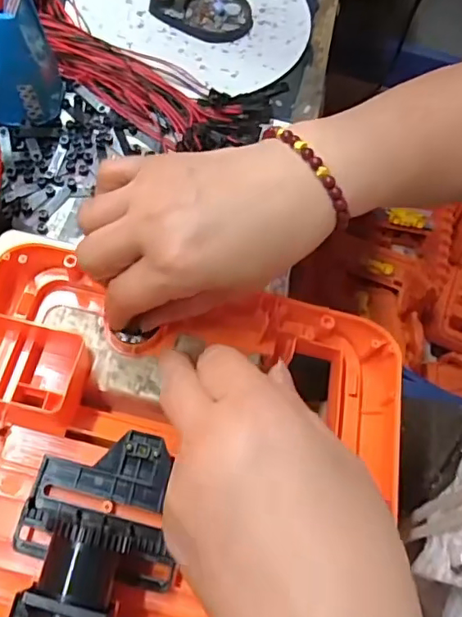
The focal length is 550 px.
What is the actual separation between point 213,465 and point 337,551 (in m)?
0.045

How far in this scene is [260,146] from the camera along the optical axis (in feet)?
0.869

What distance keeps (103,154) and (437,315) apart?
89.0 centimetres

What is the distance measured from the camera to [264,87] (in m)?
0.466

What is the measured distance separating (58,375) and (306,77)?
347 millimetres

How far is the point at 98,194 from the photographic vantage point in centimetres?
26.2

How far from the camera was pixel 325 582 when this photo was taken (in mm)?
181

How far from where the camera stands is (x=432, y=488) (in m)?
0.451

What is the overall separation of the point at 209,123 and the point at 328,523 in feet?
1.083

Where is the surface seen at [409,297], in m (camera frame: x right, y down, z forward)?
(0.347, -0.037, 1.138)

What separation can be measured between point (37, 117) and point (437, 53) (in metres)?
0.812

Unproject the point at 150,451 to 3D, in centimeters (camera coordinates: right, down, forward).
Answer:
(-4.3, 6.8, 28.7)

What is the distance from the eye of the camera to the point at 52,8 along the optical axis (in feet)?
1.538

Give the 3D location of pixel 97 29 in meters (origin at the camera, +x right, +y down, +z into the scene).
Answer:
(-0.130, -0.272, 0.483)

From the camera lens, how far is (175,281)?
0.241 metres

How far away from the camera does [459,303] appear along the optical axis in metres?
1.142

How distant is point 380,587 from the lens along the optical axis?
18.7 centimetres
